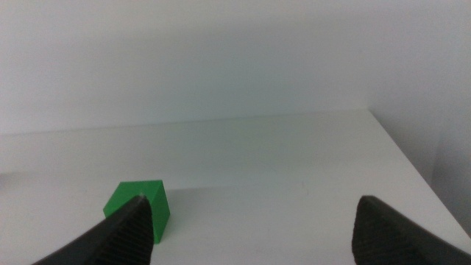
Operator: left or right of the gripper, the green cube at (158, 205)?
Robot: left
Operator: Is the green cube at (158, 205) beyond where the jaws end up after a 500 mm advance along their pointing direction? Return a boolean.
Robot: false
